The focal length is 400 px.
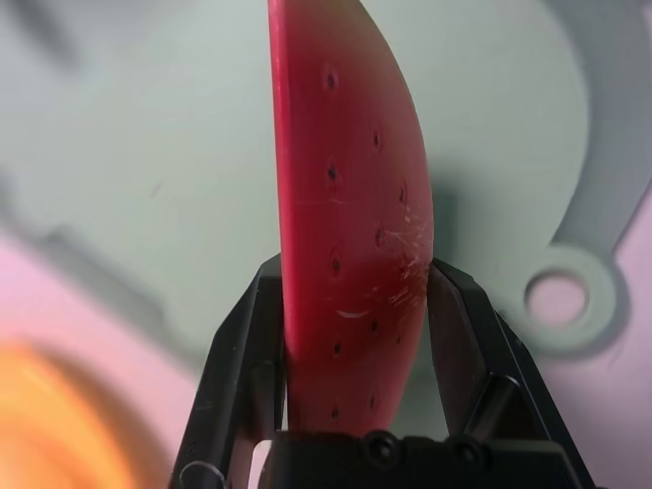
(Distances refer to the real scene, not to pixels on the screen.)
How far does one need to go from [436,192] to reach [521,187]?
0.029 metres

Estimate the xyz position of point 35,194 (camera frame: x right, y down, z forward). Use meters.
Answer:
(-0.155, -0.028, 0.213)

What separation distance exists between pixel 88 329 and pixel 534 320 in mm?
209

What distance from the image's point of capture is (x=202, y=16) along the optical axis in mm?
177

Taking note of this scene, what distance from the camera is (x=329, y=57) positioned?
0.236ft

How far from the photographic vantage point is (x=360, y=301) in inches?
3.53

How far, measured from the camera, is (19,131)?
0.215 meters

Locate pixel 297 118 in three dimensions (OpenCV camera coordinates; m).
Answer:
(-0.005, -0.022, 0.069)

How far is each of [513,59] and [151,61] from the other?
0.155 m

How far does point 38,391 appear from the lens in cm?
21.6

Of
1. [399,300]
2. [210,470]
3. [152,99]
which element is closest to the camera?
[210,470]

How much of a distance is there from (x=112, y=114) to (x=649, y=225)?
0.740ft

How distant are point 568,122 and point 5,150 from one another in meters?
0.270

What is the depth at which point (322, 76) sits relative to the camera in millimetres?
71

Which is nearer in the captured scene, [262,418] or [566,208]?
[262,418]

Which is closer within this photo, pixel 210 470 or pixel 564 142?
pixel 210 470

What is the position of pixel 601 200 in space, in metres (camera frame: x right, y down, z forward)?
(0.091, -0.015, 0.132)

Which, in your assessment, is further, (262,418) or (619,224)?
(619,224)

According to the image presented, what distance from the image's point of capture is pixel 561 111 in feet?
0.435

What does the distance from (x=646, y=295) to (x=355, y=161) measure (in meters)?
0.116

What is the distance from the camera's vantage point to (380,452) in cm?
6.0

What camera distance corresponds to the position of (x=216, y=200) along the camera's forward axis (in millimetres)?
178

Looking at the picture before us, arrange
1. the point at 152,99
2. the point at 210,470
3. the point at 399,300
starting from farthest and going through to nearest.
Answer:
the point at 152,99 → the point at 399,300 → the point at 210,470
